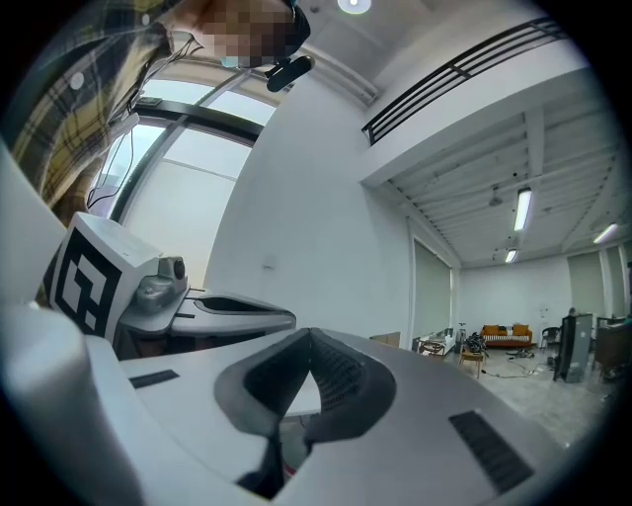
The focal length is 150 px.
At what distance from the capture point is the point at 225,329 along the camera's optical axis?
0.090 m

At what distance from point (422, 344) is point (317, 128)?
335.9cm

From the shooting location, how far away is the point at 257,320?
105mm

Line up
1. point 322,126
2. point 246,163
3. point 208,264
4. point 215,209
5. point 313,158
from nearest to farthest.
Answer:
point 208,264, point 246,163, point 215,209, point 313,158, point 322,126

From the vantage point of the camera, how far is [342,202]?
56.04 inches

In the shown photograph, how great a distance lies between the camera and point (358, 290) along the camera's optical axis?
1340 mm

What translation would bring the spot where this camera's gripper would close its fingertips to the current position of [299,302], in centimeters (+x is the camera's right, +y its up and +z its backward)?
(-9.8, -29.2, -91.6)

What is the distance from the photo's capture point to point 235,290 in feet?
2.711

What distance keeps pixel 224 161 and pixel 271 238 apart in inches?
39.05

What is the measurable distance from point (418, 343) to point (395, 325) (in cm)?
90.4

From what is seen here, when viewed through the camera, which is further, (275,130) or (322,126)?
(322,126)

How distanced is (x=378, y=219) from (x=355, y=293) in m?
0.960

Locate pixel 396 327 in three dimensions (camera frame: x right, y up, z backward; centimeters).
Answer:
(99.4, -89.3, -157.2)

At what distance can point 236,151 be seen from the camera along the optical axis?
4.107ft

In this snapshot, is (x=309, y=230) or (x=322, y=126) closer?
(x=309, y=230)

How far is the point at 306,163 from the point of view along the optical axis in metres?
1.275

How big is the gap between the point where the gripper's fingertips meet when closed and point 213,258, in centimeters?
89.5

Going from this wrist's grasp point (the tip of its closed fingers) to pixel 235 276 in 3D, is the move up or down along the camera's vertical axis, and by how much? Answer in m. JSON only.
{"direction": "down", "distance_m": 0.082}

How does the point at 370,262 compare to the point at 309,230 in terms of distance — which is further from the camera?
the point at 370,262

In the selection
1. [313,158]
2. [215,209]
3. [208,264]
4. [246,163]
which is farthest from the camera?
[313,158]

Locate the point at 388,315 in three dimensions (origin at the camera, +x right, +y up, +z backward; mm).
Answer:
(840, -700, -1523)

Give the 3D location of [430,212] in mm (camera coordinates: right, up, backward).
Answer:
(2103, 749, -2271)

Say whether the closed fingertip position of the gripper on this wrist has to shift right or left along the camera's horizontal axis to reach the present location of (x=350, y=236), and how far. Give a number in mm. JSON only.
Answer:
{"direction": "right", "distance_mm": 346}

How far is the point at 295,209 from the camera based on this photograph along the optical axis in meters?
1.138

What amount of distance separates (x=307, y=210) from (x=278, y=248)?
1.358ft

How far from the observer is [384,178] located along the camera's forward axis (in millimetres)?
1518

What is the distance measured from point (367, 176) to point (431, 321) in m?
3.332
